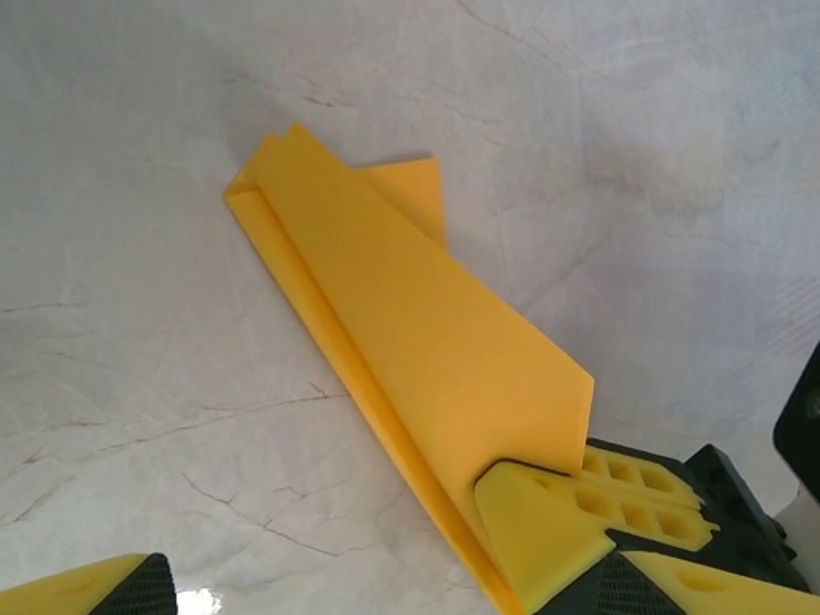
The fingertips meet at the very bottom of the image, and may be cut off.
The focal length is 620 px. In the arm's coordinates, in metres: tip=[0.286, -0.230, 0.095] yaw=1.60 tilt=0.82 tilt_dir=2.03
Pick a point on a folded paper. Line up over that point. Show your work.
Folded paper: pixel (420, 353)
Spot straight below the gripper: (163, 467)
Gap right in the image ≈ 0.061 m
Gap up in the image ≈ 0.024 m
Image right, in the arm's axes = (cos(yaw), sin(yaw)) = (cos(1.60), sin(1.60)) = (-0.029, 1.000)
Image up, in the arm's axes = (-sin(yaw), cos(yaw)) = (-1.000, -0.029)
Move = gap right · image right + gap up · image up = 0.061 · (-0.029, 1.000) + 0.024 · (-1.000, -0.029) = (-0.026, 0.060) m
Target = tip + move = (0.286, -0.230) + (-0.026, 0.060) = (0.260, -0.170) m
Distance to move = √((-0.026)² + 0.060²) = 0.065 m
Lined up already (within 0.02 m)? 0.065 ≥ 0.02, so no
